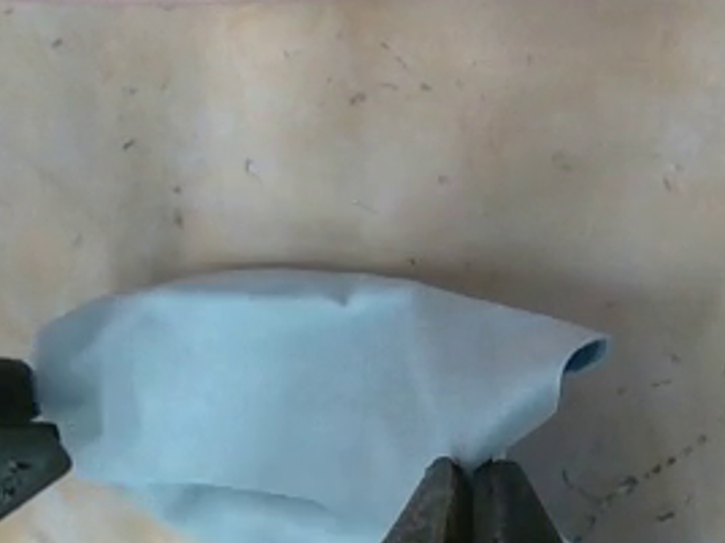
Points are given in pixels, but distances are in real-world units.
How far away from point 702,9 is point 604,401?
65mm

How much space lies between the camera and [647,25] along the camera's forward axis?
164 millimetres

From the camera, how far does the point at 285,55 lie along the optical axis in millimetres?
205

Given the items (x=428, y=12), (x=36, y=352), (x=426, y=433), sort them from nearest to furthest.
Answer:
1. (x=426, y=433)
2. (x=428, y=12)
3. (x=36, y=352)

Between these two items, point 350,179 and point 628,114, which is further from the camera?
point 350,179

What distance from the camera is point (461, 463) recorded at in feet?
0.489

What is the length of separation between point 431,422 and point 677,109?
0.203 ft

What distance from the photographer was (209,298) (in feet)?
0.666

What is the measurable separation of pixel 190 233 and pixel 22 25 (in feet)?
0.205

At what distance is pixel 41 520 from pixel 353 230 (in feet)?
0.392

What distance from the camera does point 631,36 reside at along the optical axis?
0.543 ft

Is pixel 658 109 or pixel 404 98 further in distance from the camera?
pixel 404 98

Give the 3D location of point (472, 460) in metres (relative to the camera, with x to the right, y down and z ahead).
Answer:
(0.016, 0.027, 0.151)

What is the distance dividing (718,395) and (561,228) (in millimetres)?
38

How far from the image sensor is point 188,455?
21.2 centimetres

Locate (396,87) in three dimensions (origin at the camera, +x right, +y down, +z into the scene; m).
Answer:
(0.006, -0.032, 0.192)

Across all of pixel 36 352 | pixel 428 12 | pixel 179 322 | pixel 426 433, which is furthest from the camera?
pixel 36 352

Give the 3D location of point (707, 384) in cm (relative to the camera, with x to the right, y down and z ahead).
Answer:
(5.5, 1.8, 16.5)

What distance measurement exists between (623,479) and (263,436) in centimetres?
6.7

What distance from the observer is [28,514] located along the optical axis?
26.7 centimetres

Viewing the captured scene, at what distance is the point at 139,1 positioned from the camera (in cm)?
16.0

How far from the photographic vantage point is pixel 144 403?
0.218 metres

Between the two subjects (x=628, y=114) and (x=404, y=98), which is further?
(x=404, y=98)
